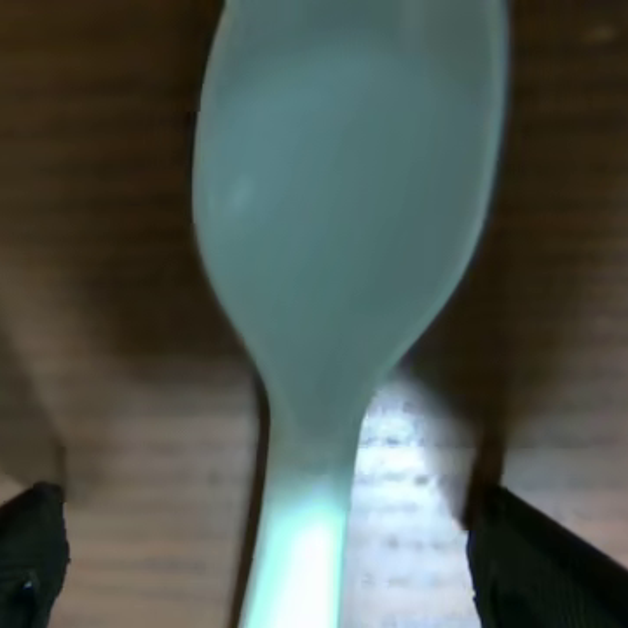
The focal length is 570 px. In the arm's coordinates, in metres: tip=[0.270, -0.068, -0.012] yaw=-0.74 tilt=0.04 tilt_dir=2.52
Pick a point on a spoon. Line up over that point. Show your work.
Spoon: pixel (351, 112)
Where the gripper would land: (253, 514)
Error right in the image ≈ 0.011 m
Error up in the image ≈ 0.065 m
Image right, in the arm's axes = (cos(yaw), sin(yaw)) = (cos(-0.74), sin(-0.74)) = (0.738, -0.674)
Image up, in the arm's axes = (-sin(yaw), cos(yaw)) = (0.674, 0.738)
Move = error right × image right + error up × image up = 0.011 × (0.738, -0.674) + 0.065 × (0.674, 0.738) = (0.052, 0.041) m
Target = tip + move = (0.270, -0.068) + (0.052, 0.041) = (0.322, -0.027) m
Distance to move = √(0.052² + 0.041²) = 0.066 m
Lined up before moving (within 0.02 m)? 0.066 ≥ 0.02, so no
